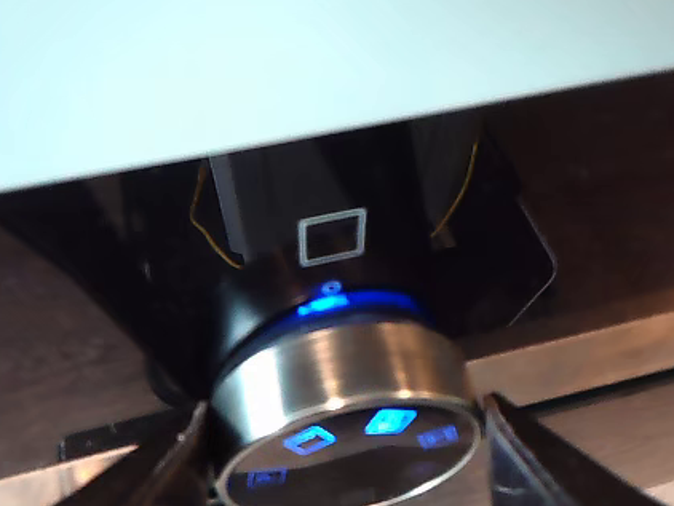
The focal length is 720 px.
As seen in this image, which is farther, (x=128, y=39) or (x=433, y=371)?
(x=433, y=371)

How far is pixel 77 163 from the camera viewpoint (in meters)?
0.09

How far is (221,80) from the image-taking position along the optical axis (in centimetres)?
9.1

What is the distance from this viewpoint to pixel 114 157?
0.09m

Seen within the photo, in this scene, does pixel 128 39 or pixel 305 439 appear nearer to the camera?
pixel 128 39

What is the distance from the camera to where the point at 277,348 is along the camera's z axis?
126 millimetres

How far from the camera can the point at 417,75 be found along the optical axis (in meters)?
0.10

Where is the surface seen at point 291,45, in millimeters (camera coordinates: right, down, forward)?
(-6, -26, 92)

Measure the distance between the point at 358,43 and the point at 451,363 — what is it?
63 mm

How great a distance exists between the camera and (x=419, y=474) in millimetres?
146

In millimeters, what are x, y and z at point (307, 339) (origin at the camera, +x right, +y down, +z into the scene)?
(-5, 15, 125)

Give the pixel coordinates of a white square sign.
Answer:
(333, 238)

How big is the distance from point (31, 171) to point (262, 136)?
0.03 meters

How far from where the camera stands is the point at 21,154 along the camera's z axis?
89mm

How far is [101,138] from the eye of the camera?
90 mm

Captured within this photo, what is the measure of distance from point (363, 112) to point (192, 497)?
6.6 cm

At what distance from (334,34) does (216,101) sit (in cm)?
1.7

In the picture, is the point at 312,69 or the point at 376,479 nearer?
the point at 312,69
